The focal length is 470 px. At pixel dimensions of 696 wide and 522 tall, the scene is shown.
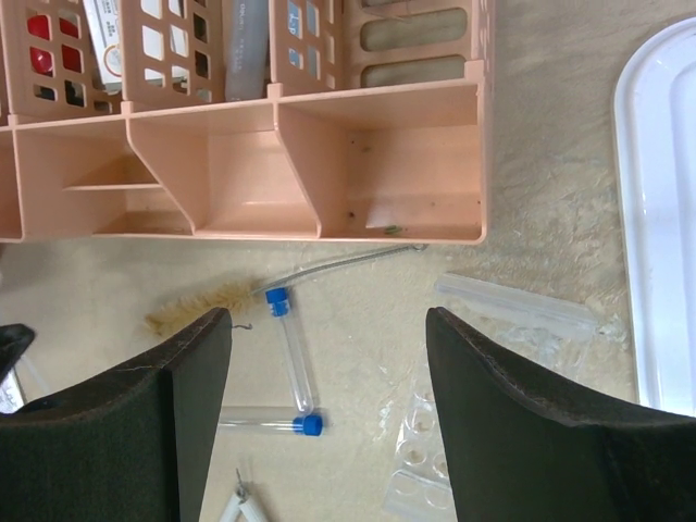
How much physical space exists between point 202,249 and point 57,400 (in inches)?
9.93

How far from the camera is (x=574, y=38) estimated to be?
0.235 metres

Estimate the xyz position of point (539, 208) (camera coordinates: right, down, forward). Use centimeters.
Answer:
(10.0, -2.7, 24.9)

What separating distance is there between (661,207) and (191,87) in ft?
0.813

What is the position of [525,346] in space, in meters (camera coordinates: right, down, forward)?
(0.096, 0.046, 0.257)

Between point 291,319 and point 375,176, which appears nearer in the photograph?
point 375,176

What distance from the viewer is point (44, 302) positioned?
0.379 metres

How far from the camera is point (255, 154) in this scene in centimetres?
27.1

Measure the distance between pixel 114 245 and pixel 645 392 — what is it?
348mm

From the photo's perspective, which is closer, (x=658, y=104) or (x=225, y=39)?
(x=658, y=104)

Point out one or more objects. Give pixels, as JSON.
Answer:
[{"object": "clear tube rack", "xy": [422, 450]}, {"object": "bristle brush", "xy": [190, 310]}, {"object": "clear flat bag", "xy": [516, 308]}]

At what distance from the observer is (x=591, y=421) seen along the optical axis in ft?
0.202

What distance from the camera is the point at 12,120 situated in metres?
0.246

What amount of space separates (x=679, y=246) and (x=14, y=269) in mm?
464

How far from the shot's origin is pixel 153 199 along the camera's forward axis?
0.316 metres

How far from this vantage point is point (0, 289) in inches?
15.57

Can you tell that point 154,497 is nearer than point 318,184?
Yes

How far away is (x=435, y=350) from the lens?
13.6cm
